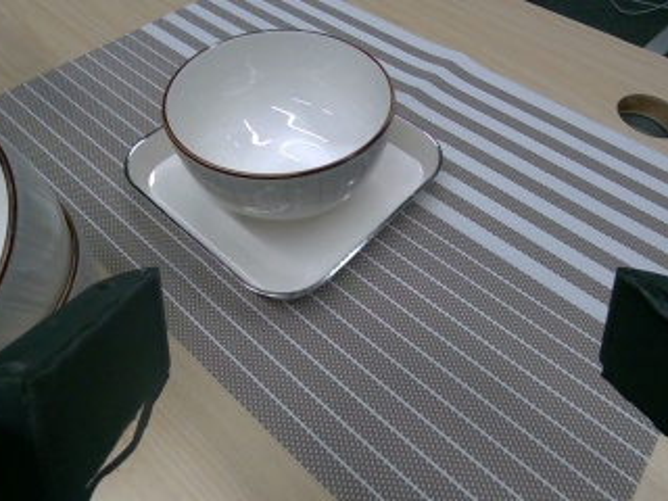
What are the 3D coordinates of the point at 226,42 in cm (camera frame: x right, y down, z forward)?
(-6.0, -11.6, 25.4)

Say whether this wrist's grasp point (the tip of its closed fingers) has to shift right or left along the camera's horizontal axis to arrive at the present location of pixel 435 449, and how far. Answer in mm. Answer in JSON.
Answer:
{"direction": "right", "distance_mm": 34}

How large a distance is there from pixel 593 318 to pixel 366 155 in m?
0.148

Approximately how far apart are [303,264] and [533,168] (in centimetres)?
16.7

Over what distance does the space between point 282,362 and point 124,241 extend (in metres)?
0.118

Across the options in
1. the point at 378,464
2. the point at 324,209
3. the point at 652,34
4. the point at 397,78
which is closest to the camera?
the point at 378,464

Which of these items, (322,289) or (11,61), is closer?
(322,289)

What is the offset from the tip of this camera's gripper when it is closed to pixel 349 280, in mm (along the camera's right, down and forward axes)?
(-3, 10, 134)

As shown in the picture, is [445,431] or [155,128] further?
[155,128]

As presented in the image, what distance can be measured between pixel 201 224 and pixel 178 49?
18.5 cm

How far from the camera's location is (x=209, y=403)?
21.0 cm

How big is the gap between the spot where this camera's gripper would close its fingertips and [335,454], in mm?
120

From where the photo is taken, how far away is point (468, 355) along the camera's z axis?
22.3 cm

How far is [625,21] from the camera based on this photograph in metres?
1.578

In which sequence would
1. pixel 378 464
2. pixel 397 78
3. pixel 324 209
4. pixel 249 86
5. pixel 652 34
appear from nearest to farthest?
pixel 378 464
pixel 324 209
pixel 249 86
pixel 397 78
pixel 652 34

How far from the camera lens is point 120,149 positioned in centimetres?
30.1

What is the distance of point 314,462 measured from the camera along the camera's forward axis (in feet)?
0.643

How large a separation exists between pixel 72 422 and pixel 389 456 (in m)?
0.163

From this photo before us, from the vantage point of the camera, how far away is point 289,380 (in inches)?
8.50

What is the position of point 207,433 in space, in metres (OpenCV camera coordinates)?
(-0.056, 0.081, 0.203)

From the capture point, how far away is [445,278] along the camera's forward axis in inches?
9.75

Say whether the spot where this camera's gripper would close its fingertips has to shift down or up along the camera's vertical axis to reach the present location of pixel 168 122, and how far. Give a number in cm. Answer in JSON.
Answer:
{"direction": "up", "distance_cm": 6.8}

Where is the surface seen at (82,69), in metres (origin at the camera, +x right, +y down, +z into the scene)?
(-0.193, -0.139, 0.350)

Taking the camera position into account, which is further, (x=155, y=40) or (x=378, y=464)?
(x=155, y=40)

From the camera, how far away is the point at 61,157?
0.297 m

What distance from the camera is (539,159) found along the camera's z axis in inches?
11.84

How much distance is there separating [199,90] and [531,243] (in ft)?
0.677
